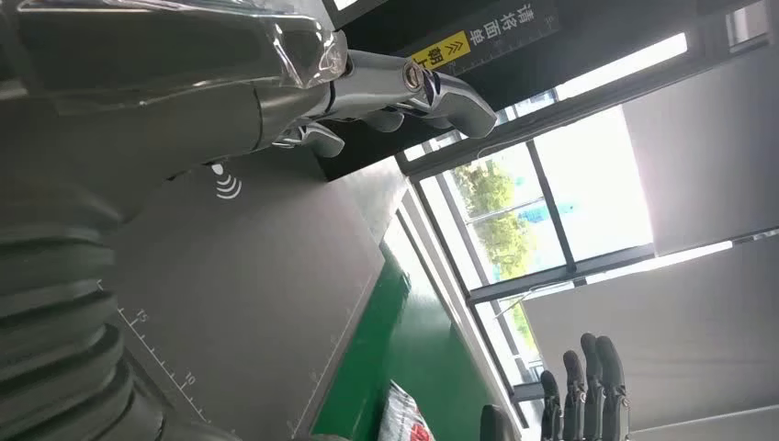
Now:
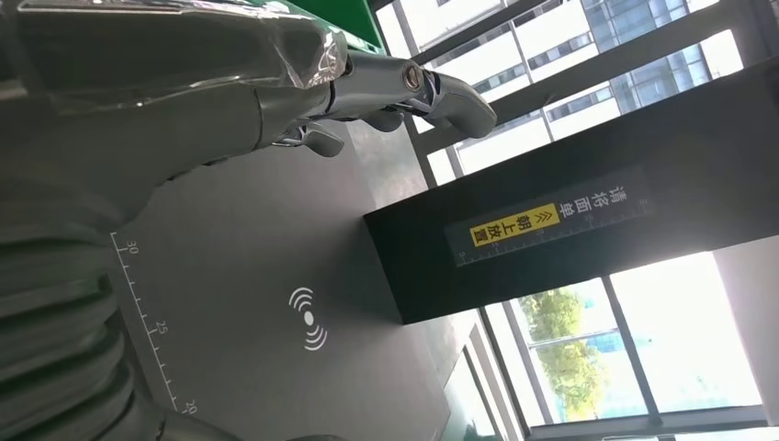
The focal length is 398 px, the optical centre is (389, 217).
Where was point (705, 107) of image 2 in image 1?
out of view
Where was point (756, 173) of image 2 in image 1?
out of view
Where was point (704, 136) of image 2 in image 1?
out of view
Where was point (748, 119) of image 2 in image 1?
out of view
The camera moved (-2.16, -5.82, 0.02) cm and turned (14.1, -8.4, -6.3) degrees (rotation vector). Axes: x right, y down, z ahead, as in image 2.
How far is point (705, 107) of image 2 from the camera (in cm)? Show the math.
Same point in image 1: out of view, so can't triangulate
Depth by eye ≈ 34.0 cm
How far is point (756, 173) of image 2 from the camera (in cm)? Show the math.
Same point in image 1: out of view, so can't triangulate
Depth by eye ≈ 33.3 cm
